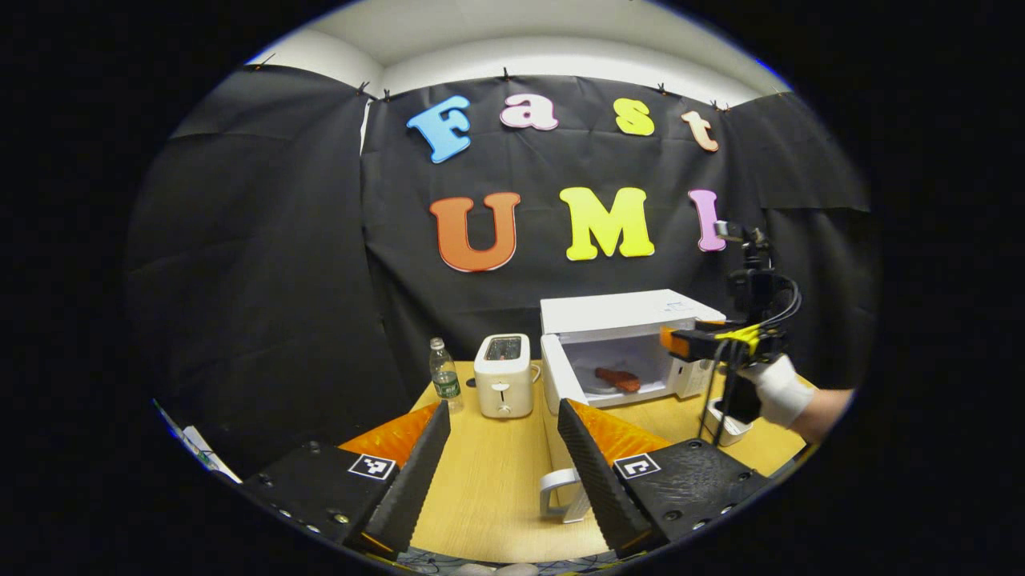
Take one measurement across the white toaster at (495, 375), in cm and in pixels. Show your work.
Real size ≈ 11.0 cm
Edges: (475, 377), (530, 374)
Size in the image = √((530 − 475)² + (377 − 374)²) = 55 px
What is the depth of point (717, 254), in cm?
79.2
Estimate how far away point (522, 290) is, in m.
0.843
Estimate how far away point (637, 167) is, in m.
0.779
